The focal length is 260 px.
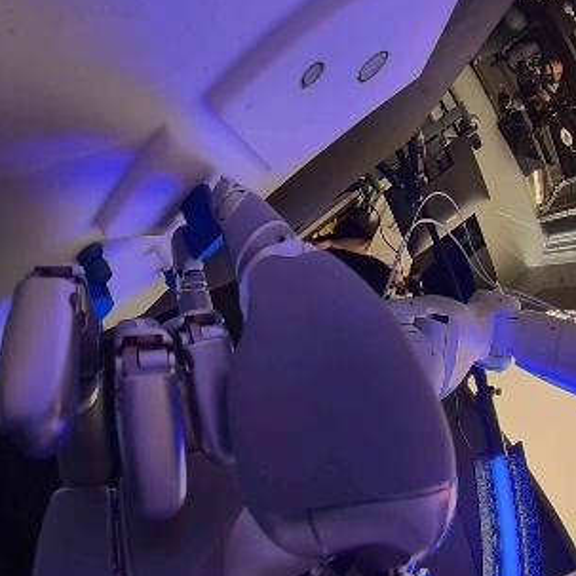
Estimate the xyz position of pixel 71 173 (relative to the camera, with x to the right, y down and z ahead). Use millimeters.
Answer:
(-70, -31, 62)

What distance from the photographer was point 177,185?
107mm

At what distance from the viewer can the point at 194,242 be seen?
12.0 cm

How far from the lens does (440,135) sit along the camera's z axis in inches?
46.19

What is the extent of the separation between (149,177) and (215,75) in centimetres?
4.0

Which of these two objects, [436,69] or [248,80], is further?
[436,69]

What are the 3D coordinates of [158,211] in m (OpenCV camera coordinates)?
(-0.062, -0.030, 0.112)

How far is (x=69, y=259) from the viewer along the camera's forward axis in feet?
0.310

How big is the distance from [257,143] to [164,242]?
0.286ft

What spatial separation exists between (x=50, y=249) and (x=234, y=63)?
0.320ft

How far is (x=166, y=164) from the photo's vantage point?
0.087m

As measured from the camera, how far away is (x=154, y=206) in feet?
0.348

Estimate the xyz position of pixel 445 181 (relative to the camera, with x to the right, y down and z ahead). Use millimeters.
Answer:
(864, -455, 1224)

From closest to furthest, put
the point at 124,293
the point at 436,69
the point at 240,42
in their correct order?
the point at 240,42
the point at 124,293
the point at 436,69

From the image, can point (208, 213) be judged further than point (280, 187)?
No

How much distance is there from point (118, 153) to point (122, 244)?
6.7cm

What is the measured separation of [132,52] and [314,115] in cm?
10.9

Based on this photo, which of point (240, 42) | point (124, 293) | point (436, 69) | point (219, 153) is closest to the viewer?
point (240, 42)

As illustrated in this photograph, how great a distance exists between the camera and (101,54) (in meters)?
0.042

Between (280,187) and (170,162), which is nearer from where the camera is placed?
(170,162)

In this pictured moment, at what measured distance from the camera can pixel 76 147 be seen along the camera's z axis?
5.6 centimetres

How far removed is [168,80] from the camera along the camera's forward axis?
65 mm

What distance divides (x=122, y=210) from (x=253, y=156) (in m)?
0.084
